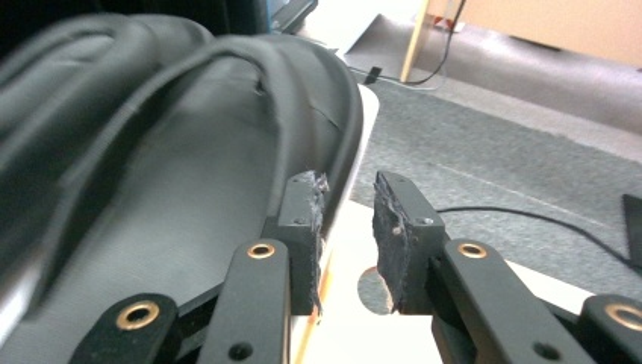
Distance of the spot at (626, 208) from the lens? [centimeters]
Roughly 115.5 centimeters.
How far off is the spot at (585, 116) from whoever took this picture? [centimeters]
Depth: 145.0 centimeters.
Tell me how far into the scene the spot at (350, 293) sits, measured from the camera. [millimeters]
It's roughly 326 millimeters from the lens.
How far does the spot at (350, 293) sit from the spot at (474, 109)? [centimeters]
It's about 136.5 centimeters.
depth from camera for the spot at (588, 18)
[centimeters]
Close to 110.5 centimeters.
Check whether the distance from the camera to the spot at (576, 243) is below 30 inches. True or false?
false
